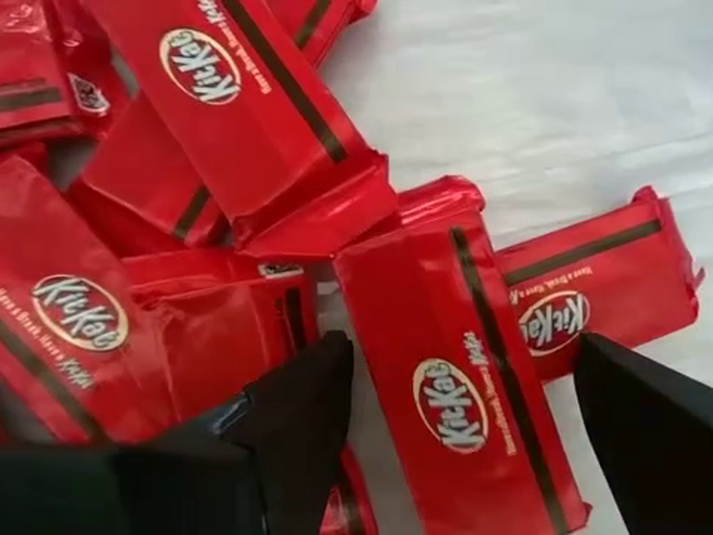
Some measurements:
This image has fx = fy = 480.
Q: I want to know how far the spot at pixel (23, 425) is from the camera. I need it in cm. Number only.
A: 10.7
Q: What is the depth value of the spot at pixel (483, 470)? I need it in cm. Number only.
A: 8.9
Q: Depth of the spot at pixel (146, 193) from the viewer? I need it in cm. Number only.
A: 10.6
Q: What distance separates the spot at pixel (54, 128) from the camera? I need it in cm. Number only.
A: 11.0
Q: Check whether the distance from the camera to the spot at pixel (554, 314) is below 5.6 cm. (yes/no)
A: No.
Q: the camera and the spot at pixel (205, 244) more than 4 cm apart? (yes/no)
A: Yes.
